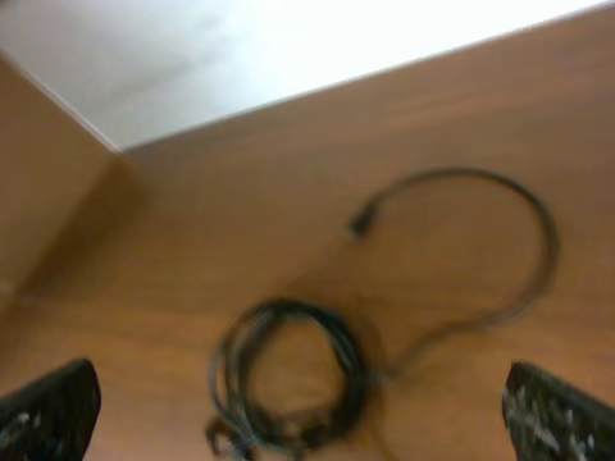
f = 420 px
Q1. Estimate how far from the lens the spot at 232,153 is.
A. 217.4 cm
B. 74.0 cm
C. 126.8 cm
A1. B

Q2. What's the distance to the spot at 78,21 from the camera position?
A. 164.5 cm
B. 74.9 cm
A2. B

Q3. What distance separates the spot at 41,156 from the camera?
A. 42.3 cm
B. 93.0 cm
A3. B

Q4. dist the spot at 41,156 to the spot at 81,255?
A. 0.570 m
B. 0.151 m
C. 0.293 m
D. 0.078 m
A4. C

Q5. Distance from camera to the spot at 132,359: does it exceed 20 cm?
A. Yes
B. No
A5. A

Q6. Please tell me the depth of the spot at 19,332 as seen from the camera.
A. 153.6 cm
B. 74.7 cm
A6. B

